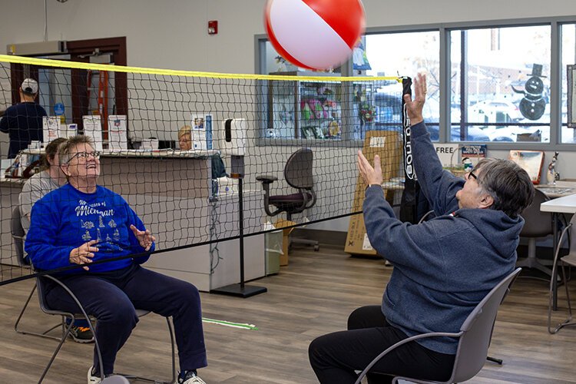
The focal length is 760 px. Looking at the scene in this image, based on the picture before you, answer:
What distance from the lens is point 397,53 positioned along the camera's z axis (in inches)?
306

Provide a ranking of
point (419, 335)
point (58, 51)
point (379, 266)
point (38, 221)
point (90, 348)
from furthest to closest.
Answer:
point (58, 51), point (379, 266), point (90, 348), point (38, 221), point (419, 335)

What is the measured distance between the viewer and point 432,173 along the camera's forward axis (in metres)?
3.30

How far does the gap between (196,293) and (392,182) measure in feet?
12.8

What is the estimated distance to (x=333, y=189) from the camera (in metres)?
7.95

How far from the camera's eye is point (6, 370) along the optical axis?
4.09m

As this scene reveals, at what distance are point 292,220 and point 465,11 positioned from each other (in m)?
2.59

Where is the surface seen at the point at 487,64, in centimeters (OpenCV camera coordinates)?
(190, -122, 730)

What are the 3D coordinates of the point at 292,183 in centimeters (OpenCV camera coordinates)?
(4, -8, 725)

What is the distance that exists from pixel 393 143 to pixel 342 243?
1195 millimetres

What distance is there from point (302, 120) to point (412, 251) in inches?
222

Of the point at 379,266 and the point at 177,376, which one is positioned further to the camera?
the point at 379,266

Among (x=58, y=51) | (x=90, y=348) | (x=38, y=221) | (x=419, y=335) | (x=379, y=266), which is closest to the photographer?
(x=419, y=335)

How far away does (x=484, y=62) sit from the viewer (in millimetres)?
7305

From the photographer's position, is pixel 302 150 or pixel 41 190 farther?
pixel 302 150

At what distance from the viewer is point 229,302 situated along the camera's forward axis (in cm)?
551

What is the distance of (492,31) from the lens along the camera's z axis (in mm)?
7203

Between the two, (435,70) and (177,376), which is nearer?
(177,376)

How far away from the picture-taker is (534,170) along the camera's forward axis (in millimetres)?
6703

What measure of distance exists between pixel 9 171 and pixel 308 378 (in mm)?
4166

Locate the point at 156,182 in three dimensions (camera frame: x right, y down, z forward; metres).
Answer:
(-1.03, -0.07, 5.95)

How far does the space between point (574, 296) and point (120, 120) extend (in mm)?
3612

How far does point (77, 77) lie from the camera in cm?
1001
